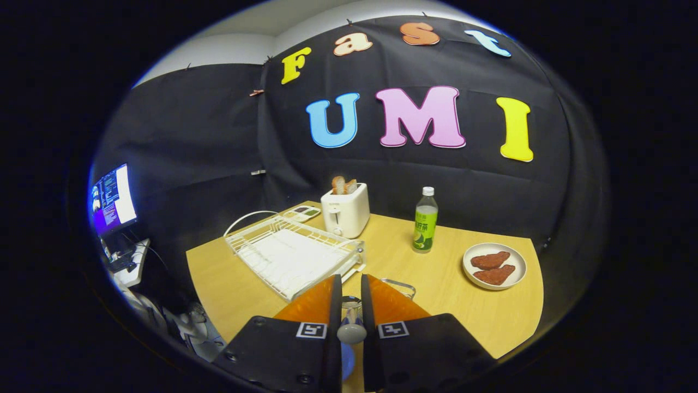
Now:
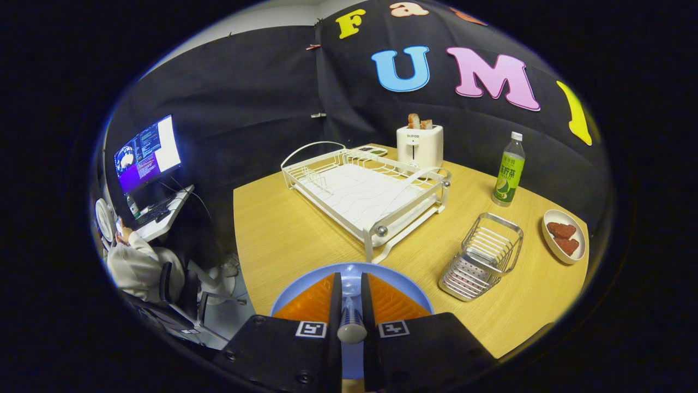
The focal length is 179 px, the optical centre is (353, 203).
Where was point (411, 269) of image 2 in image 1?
hidden
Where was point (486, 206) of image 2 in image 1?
[406, 256]
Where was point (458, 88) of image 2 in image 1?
[382, 139]
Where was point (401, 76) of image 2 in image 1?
[331, 130]
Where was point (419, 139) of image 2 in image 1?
[340, 206]
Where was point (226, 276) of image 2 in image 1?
[196, 322]
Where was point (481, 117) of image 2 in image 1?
[404, 166]
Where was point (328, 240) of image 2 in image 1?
[270, 302]
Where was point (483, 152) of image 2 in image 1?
[408, 199]
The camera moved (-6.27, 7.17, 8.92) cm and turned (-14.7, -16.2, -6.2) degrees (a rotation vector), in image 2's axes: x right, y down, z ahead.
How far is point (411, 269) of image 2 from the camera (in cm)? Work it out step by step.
Match in image 1: hidden, so can't triangulate
Depth ≈ 25.0 cm
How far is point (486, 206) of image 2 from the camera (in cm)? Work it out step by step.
Match in image 1: (406, 256)
Lens distortion: too large to triangulate
Depth ≈ 36.1 cm
